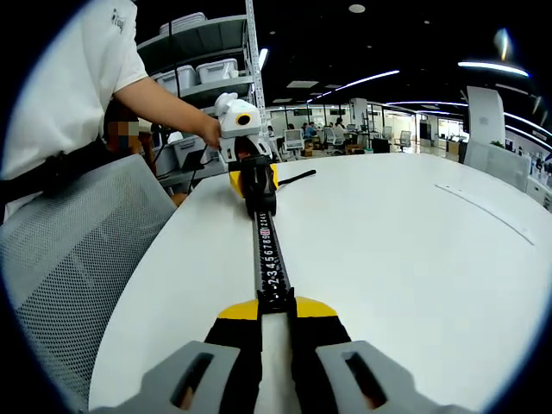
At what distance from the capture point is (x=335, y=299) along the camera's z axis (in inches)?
4.84

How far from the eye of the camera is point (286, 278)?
0.456ft

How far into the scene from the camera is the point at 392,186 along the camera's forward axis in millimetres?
322

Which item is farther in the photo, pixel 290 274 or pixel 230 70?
pixel 230 70

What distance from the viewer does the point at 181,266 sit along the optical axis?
179 mm

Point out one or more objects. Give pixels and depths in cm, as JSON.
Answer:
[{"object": "case", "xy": [257, 184], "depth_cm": 25.0}, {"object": "blade", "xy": [267, 254], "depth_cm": 17.2}]

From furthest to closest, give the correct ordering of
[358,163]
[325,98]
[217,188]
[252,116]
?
1. [325,98]
2. [358,163]
3. [217,188]
4. [252,116]

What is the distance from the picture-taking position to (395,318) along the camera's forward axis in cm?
9.3

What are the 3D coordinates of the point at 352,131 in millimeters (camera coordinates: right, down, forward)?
(2143, -2381, 4650)

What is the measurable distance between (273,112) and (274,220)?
6045 millimetres

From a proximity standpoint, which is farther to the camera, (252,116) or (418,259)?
(252,116)

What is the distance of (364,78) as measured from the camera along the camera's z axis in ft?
11.863

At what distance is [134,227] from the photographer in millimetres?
239

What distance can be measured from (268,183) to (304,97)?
625.1 cm

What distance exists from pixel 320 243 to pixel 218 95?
4.241 feet

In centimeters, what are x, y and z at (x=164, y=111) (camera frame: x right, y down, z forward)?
(-25.2, -22.3, 29.7)

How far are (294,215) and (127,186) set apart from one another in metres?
0.307

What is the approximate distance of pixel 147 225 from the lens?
0.882ft
